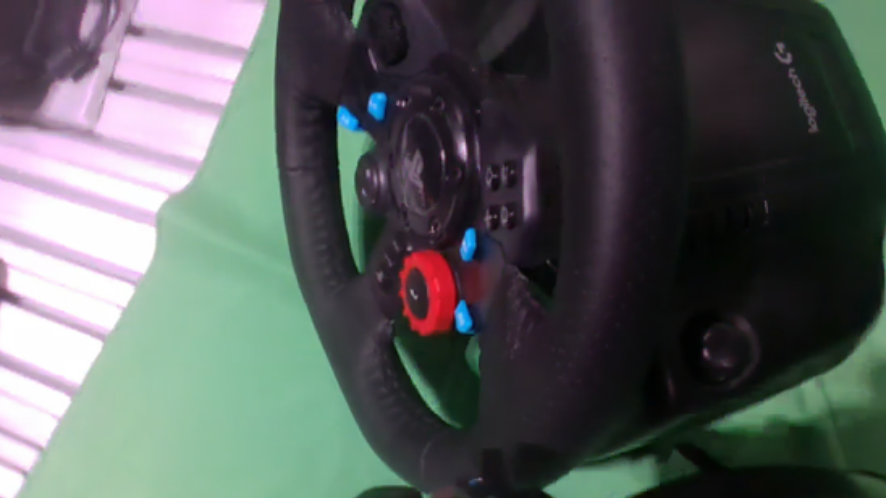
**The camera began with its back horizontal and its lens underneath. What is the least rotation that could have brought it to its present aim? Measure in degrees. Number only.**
18

